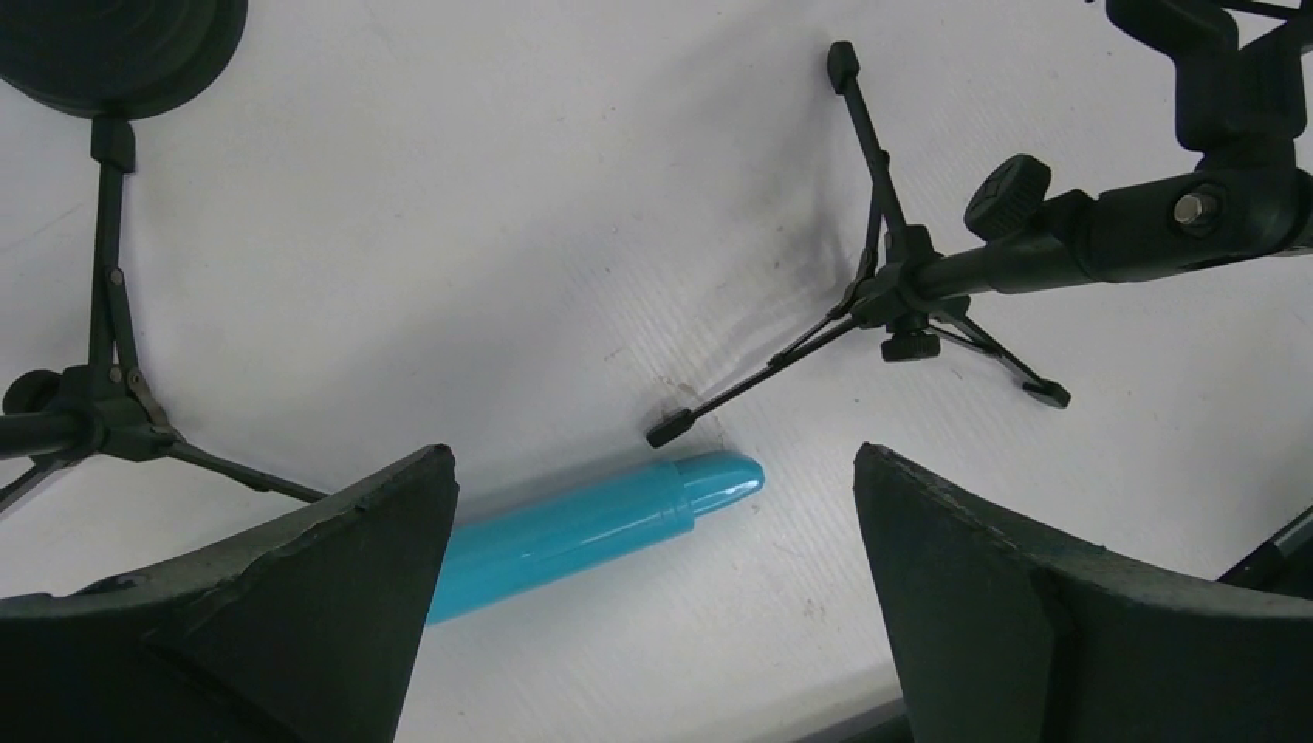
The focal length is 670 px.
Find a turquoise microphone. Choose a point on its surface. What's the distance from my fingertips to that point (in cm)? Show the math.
Where the fingertips would meet: pixel (653, 462), depth ≈ 14.9 cm
Turquoise microphone: pixel (590, 520), depth ≈ 27.7 cm
Ahead = object depth - fingertip depth = 27.7 - 14.9 = 12.8 cm
Right of the fingertips ≈ -2.8 cm
Down from the fingertips ≈ 4.0 cm
Distance = sqrt(ahead^2 + right^2 + down^2) = sqrt(12.8^2 + (-2.8)^2 + 4.0^2) = 13.7 cm
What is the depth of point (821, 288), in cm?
30.7
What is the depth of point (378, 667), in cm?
10.6
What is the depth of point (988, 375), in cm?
31.6
